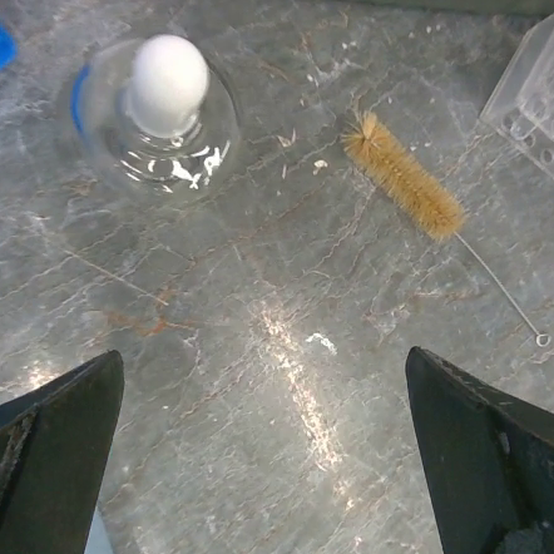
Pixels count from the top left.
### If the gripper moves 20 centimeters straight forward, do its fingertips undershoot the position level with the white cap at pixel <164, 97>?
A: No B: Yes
A: No

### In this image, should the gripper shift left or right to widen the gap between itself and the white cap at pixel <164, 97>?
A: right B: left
A: right

